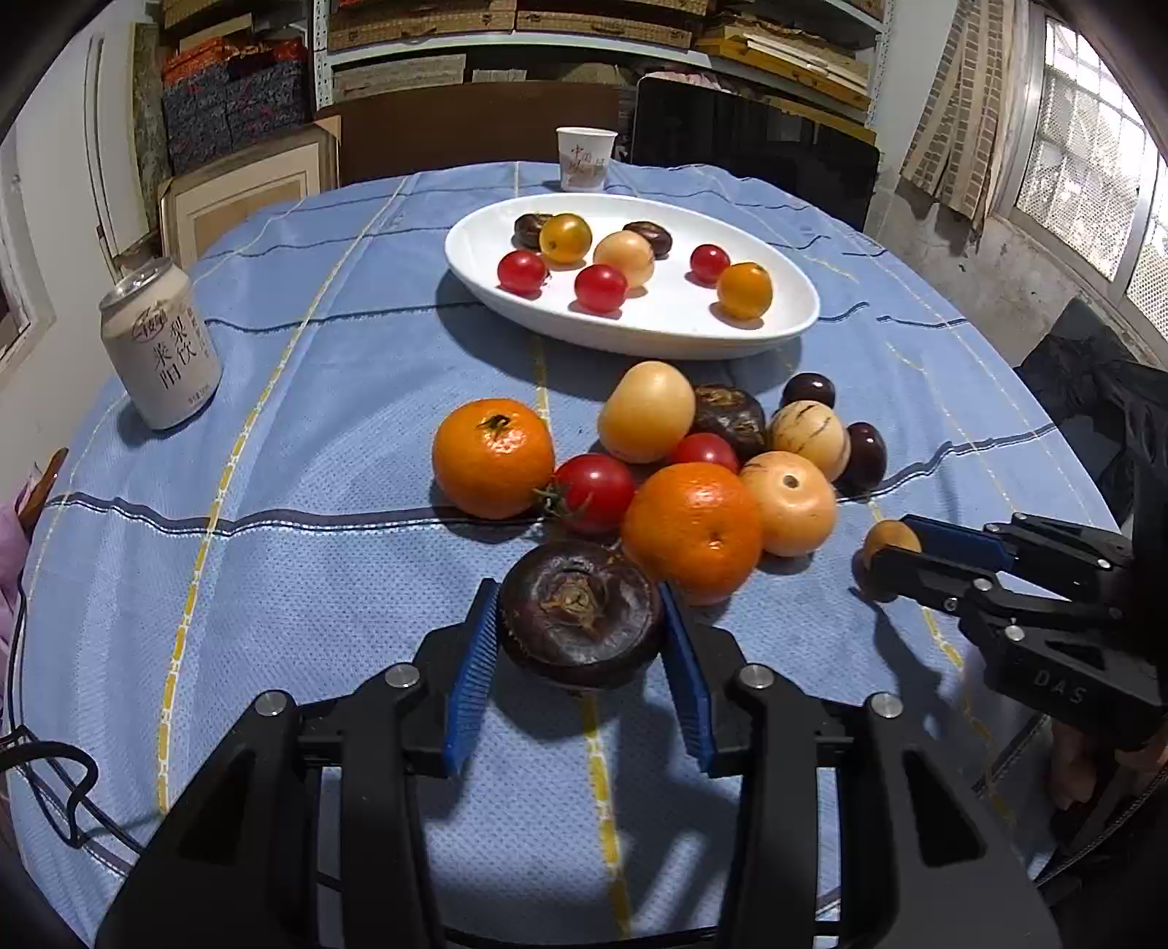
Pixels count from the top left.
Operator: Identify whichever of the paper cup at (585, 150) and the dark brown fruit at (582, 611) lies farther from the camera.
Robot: Between the dark brown fruit at (582, 611) and the paper cup at (585, 150), the one that lies farther from the camera is the paper cup.
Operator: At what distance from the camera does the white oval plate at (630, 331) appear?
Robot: The white oval plate at (630, 331) is at a depth of 19.2 centimeters.
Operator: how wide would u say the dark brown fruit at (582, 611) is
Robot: To fit around the dark brown fruit at (582, 611), the fingers should spread 3.9 centimeters.
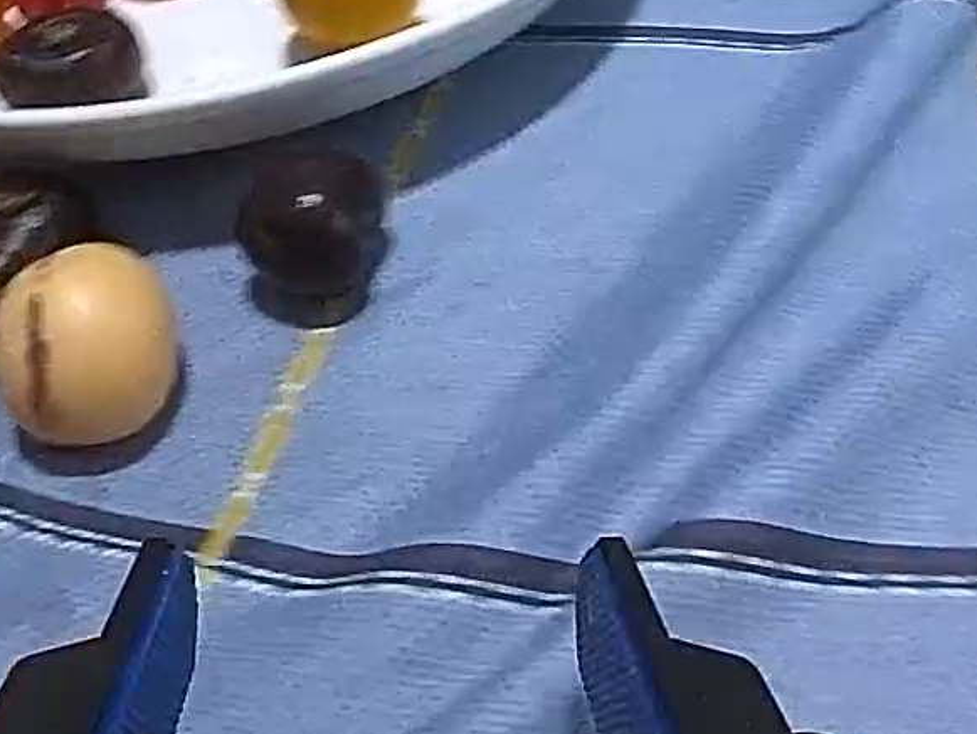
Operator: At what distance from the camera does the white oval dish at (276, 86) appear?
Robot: The white oval dish at (276, 86) is at a depth of 20.9 centimeters.
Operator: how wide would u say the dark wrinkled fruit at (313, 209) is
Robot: To fit around the dark wrinkled fruit at (313, 209), the fingers should spread 2.9 centimeters.
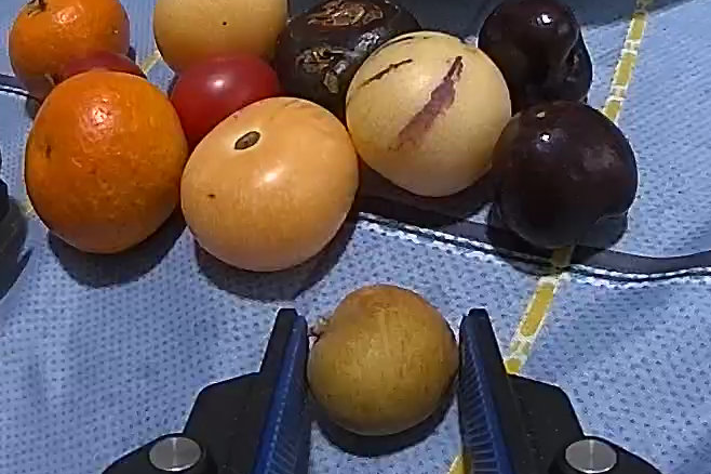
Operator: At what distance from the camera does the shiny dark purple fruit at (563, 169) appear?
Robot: The shiny dark purple fruit at (563, 169) is at a depth of 13.7 centimeters.
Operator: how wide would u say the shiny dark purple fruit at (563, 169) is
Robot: To fit around the shiny dark purple fruit at (563, 169), the fingers should spread 3.2 centimeters.
